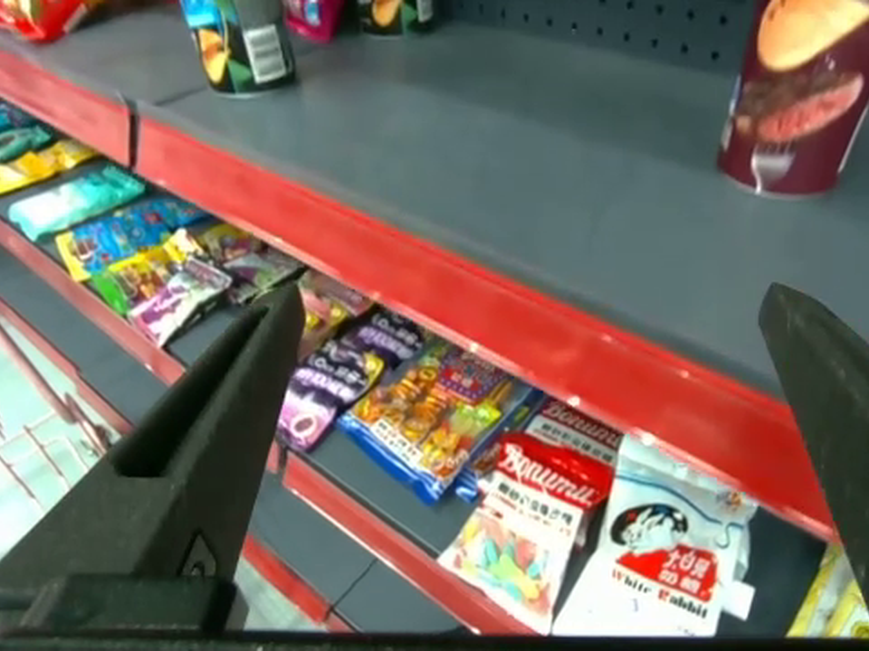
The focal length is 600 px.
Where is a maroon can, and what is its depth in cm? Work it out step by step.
Location: (821, 44)
Edges: (743, 70), (868, 106)
Span in the image = sqrt((868 - 743)**2 + (106 - 70)**2) = 130 px
Physical span ~ 6.0 cm
Depth = focal length * physical span / span in the image = 600 * 6.0 / 130 = 27.7 cm
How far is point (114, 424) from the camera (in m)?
1.315
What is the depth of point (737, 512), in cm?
58.4
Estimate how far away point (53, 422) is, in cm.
141.6
